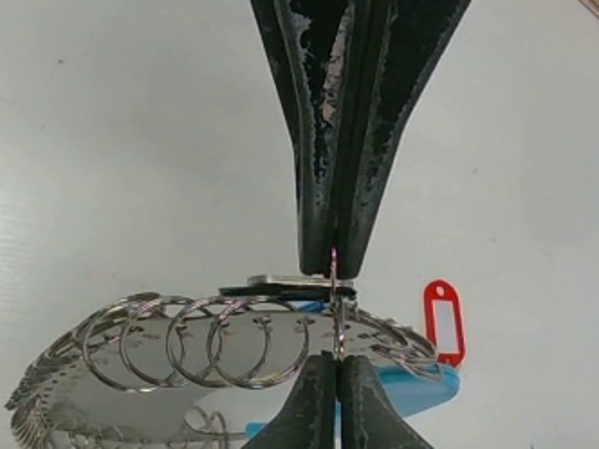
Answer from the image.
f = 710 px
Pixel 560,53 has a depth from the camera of 0.488 meters.
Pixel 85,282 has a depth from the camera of 0.302 meters.
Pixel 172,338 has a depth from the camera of 0.161 meters.
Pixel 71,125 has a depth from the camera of 0.323 meters.
